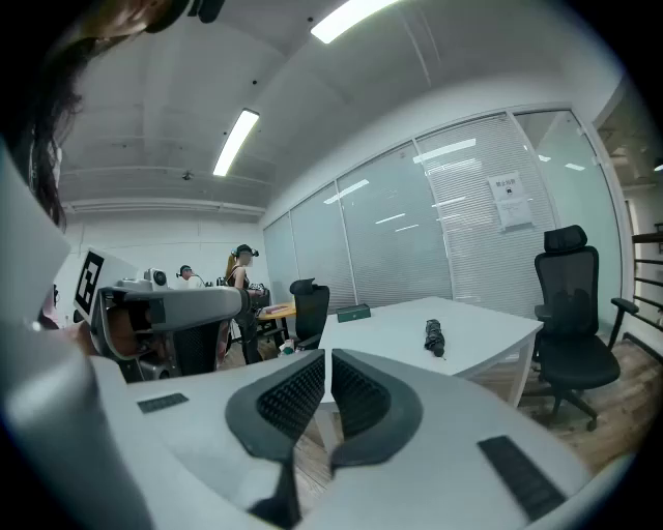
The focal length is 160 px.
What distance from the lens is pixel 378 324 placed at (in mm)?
904

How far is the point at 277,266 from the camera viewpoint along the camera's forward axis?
9.164 feet

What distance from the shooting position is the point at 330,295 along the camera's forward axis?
2087 millimetres

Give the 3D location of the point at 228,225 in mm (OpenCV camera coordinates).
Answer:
(-1983, -789, 2644)

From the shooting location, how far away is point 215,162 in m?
1.511

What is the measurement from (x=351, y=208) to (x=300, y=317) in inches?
52.66

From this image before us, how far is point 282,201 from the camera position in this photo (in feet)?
8.404

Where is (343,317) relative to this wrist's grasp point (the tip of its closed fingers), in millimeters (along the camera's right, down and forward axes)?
(88, 304, 953)

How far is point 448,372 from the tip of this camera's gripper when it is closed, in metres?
0.508

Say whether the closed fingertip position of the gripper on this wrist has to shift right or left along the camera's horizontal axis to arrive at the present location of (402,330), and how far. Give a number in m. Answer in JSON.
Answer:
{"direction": "right", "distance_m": 0.375}

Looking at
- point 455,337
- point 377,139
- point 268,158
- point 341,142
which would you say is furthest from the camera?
point 268,158

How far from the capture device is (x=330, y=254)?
2.028 metres

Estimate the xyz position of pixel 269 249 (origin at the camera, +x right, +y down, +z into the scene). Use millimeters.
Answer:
(-1195, -312, 2901)

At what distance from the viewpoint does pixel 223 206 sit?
2226 millimetres

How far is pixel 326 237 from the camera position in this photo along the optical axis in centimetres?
204.5

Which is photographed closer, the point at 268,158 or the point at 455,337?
the point at 455,337

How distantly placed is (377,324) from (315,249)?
149.4 cm

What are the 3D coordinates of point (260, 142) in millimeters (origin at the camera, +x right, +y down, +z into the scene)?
(-1175, -2047, 2059)

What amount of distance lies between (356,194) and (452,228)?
1.080m

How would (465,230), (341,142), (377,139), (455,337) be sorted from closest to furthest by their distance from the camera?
(455,337) < (465,230) < (377,139) < (341,142)

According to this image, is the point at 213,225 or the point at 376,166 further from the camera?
the point at 213,225

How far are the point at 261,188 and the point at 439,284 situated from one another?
3523mm

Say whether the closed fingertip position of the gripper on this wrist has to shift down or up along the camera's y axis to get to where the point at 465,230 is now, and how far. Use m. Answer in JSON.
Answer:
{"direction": "up", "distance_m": 0.364}

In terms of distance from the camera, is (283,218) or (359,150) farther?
(283,218)

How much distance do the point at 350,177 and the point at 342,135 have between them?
0.692 meters

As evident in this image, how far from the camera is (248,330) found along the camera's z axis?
149.7 centimetres

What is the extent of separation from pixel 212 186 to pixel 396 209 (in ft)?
10.377
